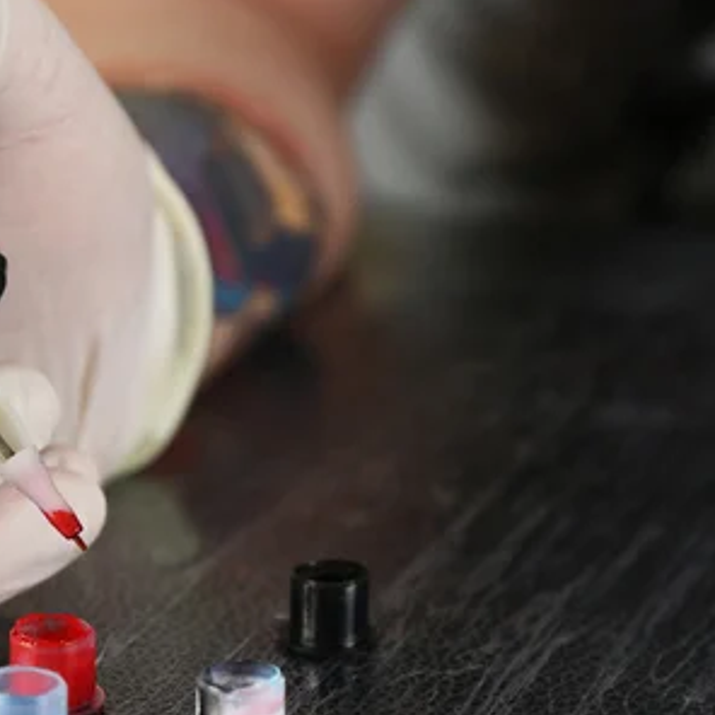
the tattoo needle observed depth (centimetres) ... 32.1
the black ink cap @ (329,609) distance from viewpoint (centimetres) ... 34.3
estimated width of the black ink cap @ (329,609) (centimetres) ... 1.3
